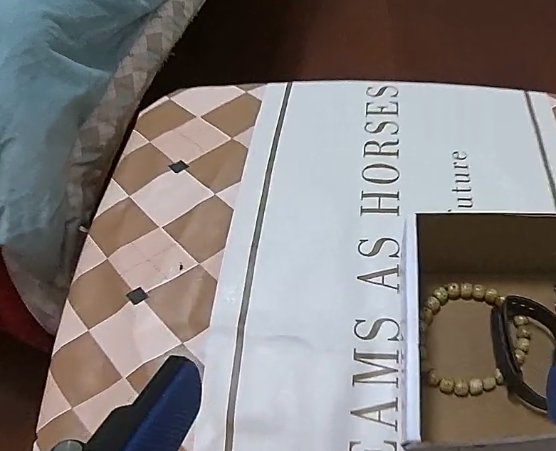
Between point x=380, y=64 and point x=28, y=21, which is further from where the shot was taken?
point x=380, y=64
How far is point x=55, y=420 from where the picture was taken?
27.0 centimetres
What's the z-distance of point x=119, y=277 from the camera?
32.4 centimetres
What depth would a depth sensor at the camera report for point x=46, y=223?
35.3 centimetres
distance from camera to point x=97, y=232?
35.2 centimetres
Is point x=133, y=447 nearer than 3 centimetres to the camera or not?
no
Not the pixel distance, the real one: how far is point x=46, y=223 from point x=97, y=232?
5.4 centimetres
